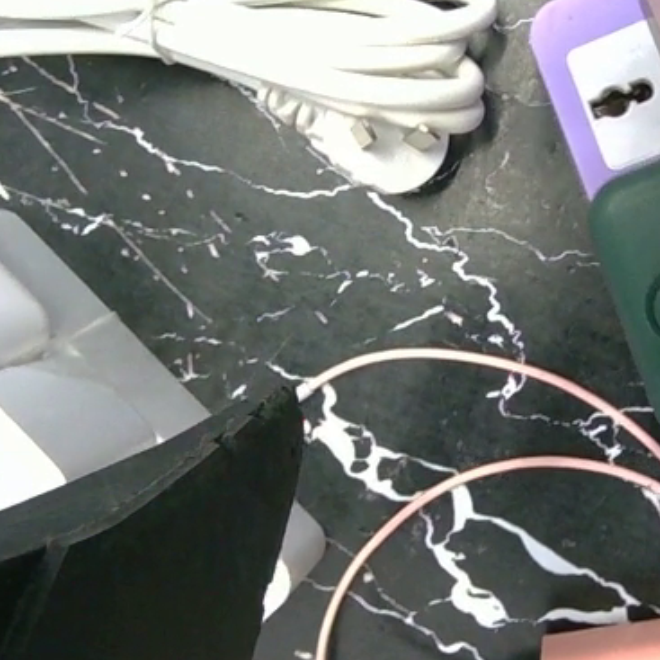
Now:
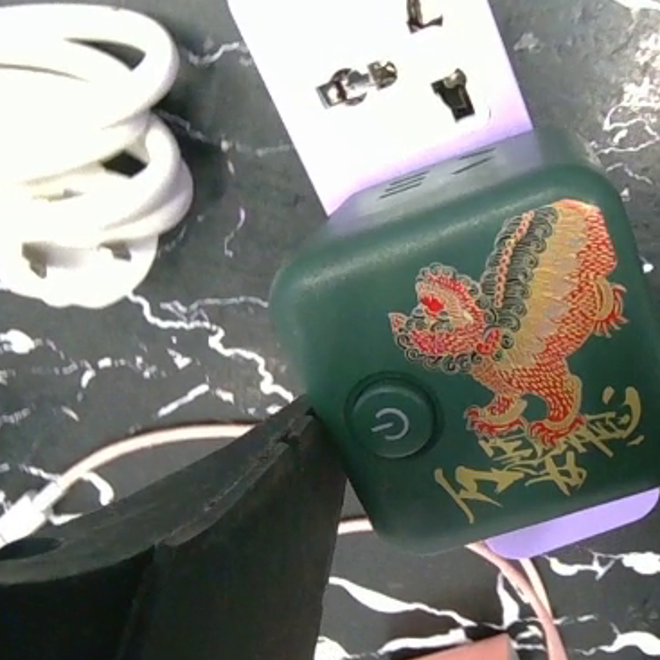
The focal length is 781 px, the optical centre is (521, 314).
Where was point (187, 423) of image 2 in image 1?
[418, 343]
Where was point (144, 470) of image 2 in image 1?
[370, 383]
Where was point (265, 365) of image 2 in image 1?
[495, 294]
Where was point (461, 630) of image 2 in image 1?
[624, 608]
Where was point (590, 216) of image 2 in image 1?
moved
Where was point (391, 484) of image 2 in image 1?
moved
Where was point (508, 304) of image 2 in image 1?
moved
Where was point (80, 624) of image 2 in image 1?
on the gripper
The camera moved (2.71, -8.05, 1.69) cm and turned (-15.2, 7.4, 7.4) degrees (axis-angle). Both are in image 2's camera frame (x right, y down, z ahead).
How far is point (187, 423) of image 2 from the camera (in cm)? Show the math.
In image 1: (418, 343)
Lens distortion: small
Without the rotation = (418, 343) rotated by (15.2, -7.4, -7.4) degrees = (300, 152)
Shift in y = 152 - 423 = -271 px
Pixels from centre = 152 - 314 = -162 px
Depth = (focal length * move down - pixels from centre * move ahead) / shift = (781 * (-8.05) - (-162) * 1.69) / (-271) = (-6287.05 - (-273.78)) / (-271) = -6013.27 / (-271) = 22.2 cm
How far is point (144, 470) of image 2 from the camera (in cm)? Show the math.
In image 1: (370, 383)
Lens distortion: small
Without the rotation = (370, 383) rotated by (15.2, -7.4, -7.4) degrees = (257, 200)
Shift in y = 200 - 470 = -270 px
Pixels from centre = 200 - 314 = -114 px
Depth = (focal length * move down - pixels from centre * move ahead) / shift = (781 * (-8.05) - (-114) * 1.69) / (-270) = (-6287.05 - (-192.66)) / (-270) = -6094.39 / (-270) = 22.6 cm
